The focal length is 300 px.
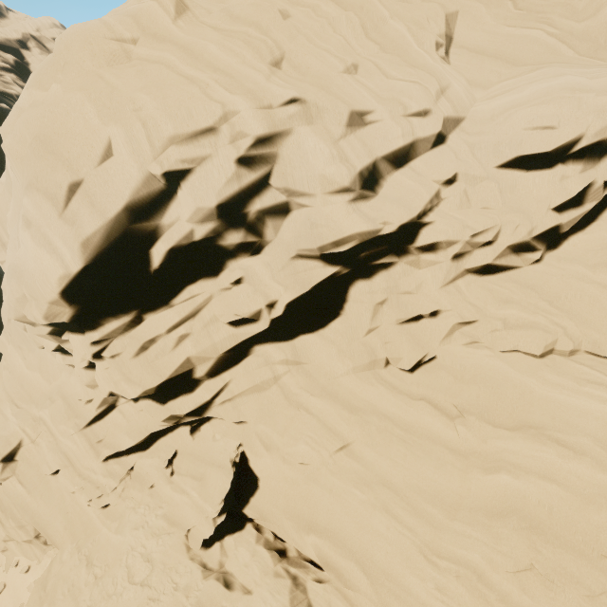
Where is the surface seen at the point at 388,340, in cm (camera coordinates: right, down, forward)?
(322, 142, 1150)

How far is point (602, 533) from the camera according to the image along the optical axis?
7.83 metres

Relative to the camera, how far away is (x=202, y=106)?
310 inches

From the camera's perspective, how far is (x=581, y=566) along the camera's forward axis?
7961 mm

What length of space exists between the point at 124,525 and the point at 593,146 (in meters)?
21.2

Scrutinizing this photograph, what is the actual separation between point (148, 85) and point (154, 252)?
178 inches

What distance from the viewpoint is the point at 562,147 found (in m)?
9.05

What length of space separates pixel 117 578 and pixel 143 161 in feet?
45.6

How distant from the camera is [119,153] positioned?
8461mm

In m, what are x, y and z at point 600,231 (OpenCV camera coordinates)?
(10.38, -2.50, 10.59)

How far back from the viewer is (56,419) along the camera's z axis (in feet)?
50.2

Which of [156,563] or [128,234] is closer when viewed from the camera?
[128,234]

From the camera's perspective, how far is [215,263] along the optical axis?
10.5m

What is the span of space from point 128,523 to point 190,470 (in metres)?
3.02

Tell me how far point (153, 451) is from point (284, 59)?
16231mm

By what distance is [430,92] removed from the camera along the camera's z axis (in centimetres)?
975

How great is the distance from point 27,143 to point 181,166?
17.0 ft

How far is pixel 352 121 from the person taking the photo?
9250mm

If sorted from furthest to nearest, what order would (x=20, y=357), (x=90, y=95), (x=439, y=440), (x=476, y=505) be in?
(x=20, y=357)
(x=439, y=440)
(x=476, y=505)
(x=90, y=95)

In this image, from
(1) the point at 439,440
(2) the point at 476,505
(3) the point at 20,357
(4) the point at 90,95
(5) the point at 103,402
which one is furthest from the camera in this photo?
(3) the point at 20,357

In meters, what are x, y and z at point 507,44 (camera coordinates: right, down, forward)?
(7.58, -9.62, 11.25)

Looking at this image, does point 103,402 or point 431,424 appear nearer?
point 431,424

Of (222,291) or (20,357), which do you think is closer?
(222,291)
